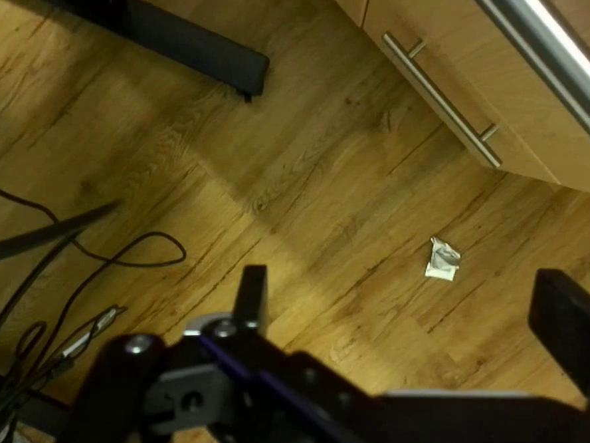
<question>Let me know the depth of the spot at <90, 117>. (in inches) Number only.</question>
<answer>36.2</answer>
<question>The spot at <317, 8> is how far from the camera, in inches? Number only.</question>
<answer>33.5</answer>
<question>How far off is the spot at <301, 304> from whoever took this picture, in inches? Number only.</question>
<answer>37.6</answer>
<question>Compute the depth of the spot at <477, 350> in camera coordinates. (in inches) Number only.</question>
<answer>37.1</answer>
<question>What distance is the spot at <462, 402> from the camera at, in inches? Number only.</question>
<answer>3.7</answer>
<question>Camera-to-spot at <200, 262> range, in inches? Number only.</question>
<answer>37.6</answer>
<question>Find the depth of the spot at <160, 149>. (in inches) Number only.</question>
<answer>36.2</answer>
